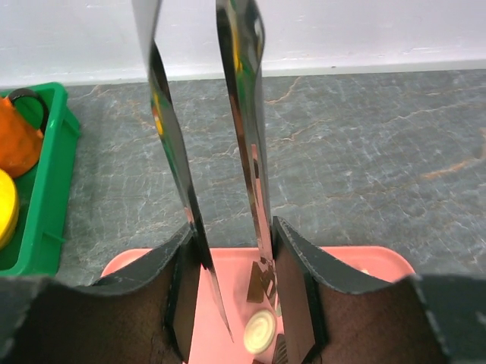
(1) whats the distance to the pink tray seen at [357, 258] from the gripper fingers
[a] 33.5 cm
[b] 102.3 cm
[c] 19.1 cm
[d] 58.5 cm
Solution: c
